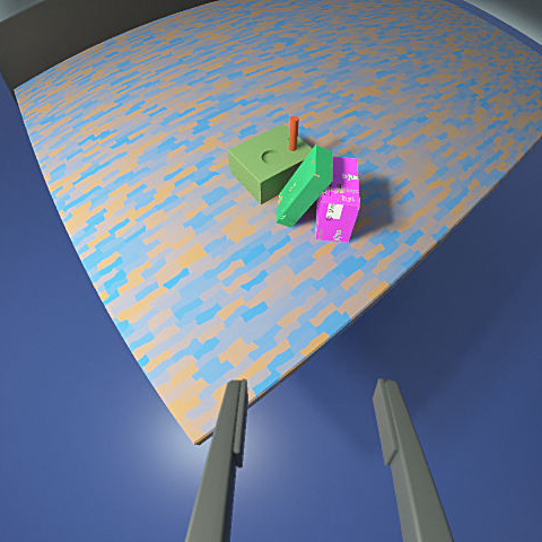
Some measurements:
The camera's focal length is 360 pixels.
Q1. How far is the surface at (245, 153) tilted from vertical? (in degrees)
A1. 90

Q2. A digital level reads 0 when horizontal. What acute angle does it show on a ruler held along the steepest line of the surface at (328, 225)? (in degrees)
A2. 90

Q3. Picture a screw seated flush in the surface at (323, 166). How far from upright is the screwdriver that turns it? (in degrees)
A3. 23

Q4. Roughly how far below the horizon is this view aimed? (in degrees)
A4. 62

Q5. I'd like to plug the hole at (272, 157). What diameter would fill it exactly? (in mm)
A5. 26

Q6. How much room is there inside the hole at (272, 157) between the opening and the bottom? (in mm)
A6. 5

